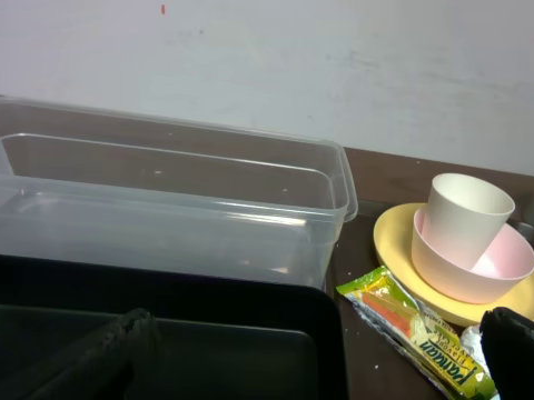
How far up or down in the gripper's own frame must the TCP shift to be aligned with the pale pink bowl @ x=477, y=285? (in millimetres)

133 millimeters down

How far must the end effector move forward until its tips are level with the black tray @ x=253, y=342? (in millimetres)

around 125 millimeters

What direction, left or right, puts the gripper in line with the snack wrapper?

right

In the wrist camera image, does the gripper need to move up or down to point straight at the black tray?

down

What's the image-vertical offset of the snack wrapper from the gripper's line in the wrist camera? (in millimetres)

159 millimeters down

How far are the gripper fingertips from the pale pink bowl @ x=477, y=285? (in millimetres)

around 263 millimeters

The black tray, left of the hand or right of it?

left

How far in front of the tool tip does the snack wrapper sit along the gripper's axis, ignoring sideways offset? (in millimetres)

around 145 millimeters

